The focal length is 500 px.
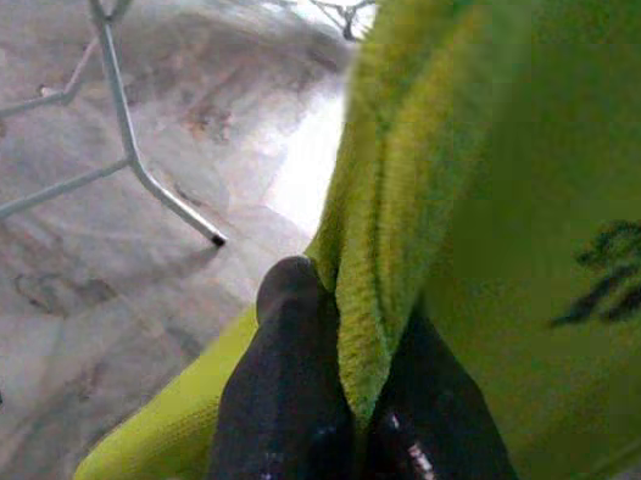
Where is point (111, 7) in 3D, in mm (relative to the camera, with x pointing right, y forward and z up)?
(-349, 817, 387)

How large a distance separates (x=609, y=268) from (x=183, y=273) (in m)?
0.909

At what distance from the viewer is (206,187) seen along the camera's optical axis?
3.879ft

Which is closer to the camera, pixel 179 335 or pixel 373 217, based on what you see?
pixel 373 217

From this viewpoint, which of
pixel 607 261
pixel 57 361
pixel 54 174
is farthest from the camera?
pixel 54 174

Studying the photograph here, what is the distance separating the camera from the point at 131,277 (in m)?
0.920

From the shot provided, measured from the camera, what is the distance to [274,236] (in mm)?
1147

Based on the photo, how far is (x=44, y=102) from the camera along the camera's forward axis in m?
0.971

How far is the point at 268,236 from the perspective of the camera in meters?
1.140

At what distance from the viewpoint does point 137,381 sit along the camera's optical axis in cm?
79.1

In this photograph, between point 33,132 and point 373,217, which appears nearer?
point 373,217

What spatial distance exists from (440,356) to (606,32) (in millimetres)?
62

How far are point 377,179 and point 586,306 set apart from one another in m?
0.111

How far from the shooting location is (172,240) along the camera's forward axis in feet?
3.340

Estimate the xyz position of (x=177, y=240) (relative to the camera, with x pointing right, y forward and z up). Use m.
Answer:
(-0.301, 1.024, -0.002)

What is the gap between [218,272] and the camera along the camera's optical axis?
1008mm

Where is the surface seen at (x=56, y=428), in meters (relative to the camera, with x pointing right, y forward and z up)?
(-0.390, 0.699, -0.278)

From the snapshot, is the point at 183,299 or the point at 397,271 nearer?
the point at 397,271

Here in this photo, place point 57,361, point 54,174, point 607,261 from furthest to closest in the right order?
point 54,174 > point 57,361 > point 607,261

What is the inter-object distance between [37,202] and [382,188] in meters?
0.875

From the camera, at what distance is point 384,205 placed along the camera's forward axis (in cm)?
6.2

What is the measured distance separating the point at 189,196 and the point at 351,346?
1.125m

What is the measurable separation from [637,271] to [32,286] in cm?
91.6
